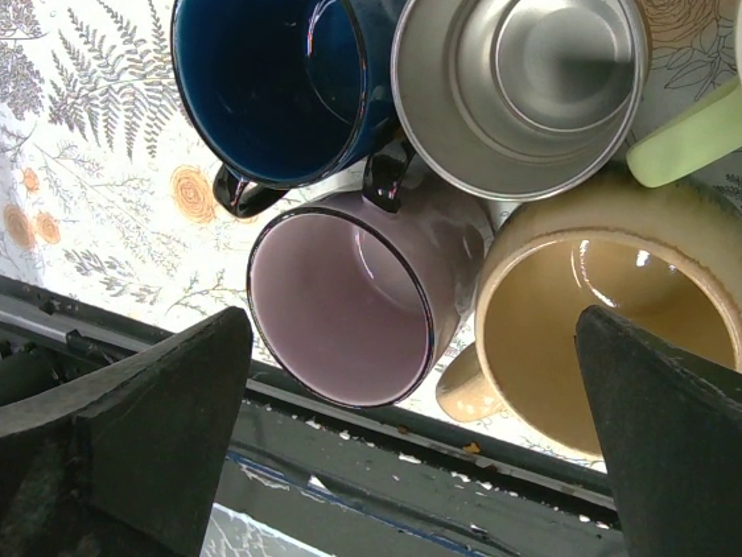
<question>Which direction, right or left from the camera's perspective, does the pale green handle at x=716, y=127 travel if someone pushes it directly toward the navy mug at x=288, y=5?</question>
<answer>Left.</answer>
<question>Copying the photo's arrangement of the pale green handle and the mauve mug at x=362, y=272 onto a shelf, which side would the mauve mug at x=362, y=272 occupy, left or right?</question>
<answer>Left.</answer>
<question>Pulled directly away from the camera, would the pale green handle lead the way ahead of the navy mug at x=288, y=5?</question>
<answer>No.</answer>
<question>If you crop this photo a little at a time from the bottom edge, which of the mauve mug at x=362, y=272 or the pale green handle gets cut off first?</question>
<answer>The mauve mug.</answer>
<question>Suppose someone insists the navy mug at x=288, y=5 is not farther from the camera than the pale green handle. Are they wrong or right?</question>
<answer>Wrong.</answer>
<question>If the gripper slid straight sideways into the navy mug at x=288, y=5, which side of the navy mug at x=288, y=5, as the camera sees it, would take the hit, left or right?</question>
<answer>Right.</answer>
